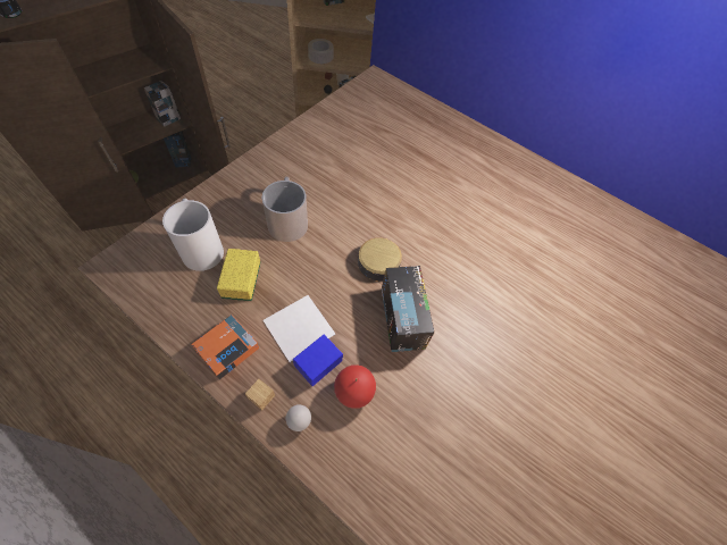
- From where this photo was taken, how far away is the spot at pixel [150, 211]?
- 1.959 m.
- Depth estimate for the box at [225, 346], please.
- 0.710 m.
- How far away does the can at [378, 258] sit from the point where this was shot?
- 0.816 m.
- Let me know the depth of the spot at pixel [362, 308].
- 0.796 m.
